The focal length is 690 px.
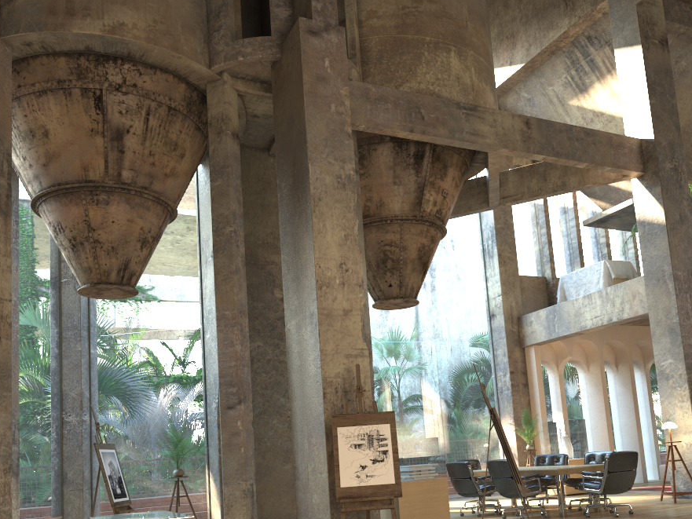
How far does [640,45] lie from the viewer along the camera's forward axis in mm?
12911

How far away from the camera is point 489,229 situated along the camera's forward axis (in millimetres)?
16484

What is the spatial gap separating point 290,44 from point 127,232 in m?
3.32

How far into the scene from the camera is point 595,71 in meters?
15.1

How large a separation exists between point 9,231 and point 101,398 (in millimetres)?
37641

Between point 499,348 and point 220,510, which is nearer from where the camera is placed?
point 220,510

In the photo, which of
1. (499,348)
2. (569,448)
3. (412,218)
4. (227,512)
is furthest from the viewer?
(569,448)

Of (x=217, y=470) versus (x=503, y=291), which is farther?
(x=503, y=291)

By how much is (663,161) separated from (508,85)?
5.23m

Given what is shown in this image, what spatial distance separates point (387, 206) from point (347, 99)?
2736 mm

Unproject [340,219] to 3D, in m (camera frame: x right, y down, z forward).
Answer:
(-0.06, -0.47, 8.48)

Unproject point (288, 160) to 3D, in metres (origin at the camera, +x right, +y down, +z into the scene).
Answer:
(-0.73, -1.24, 9.14)

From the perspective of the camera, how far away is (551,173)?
520 inches

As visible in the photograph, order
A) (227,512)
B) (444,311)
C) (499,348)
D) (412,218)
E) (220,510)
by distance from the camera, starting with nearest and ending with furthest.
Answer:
1. (227,512)
2. (220,510)
3. (412,218)
4. (499,348)
5. (444,311)

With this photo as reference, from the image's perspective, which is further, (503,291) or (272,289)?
(503,291)

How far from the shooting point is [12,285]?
10.9 m

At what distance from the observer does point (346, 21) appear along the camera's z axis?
35.2 ft

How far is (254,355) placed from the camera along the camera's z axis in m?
11.2

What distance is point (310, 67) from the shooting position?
351 inches

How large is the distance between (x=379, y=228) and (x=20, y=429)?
37.1 metres

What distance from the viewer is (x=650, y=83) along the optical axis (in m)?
12.7

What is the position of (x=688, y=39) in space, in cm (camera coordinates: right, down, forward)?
(707, -449, 1488)

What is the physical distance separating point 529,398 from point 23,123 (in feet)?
37.3
